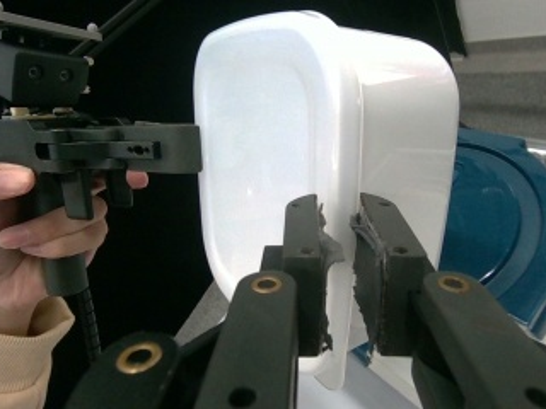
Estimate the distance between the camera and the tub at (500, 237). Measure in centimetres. It's roughly 17.9 centimeters from the lens.
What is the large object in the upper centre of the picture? It is a white plastic container with a lid.
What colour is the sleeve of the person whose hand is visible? Cream or light beige
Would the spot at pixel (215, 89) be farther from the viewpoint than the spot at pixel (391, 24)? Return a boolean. false
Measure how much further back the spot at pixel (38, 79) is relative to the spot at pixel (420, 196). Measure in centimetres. Roughly 7.7 centimeters farther from the camera.
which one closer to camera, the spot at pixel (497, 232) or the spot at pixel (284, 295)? The spot at pixel (284, 295) is in front.
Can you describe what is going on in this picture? Black gripper jaws at the bottom are positioned around the rim of a white plastic container with a lid. On the left, a hand in a cream-coloured sleeve holds another black gripper device up near the container. A blue plastic object is partly visible on the right.
